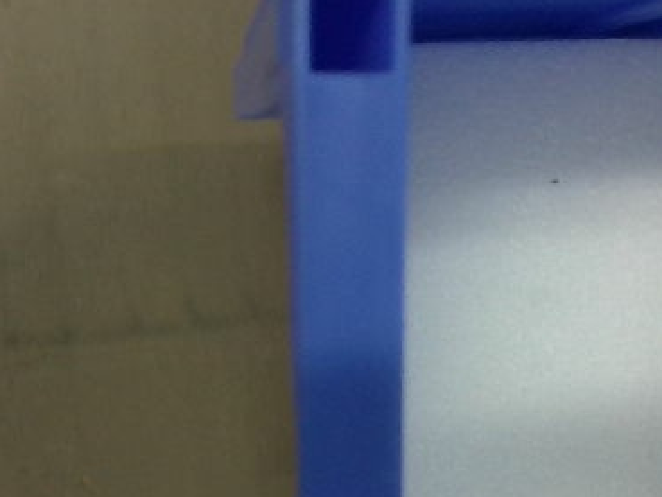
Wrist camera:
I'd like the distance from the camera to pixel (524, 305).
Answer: That's 219 mm.
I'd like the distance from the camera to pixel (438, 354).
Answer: That's 217 mm.
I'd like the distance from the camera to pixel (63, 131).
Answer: That's 264 mm.
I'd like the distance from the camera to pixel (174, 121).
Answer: That's 268 mm.
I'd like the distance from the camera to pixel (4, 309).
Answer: That's 268 mm.
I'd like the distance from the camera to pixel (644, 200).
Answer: That's 220 mm.
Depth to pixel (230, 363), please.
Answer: About 280 mm.
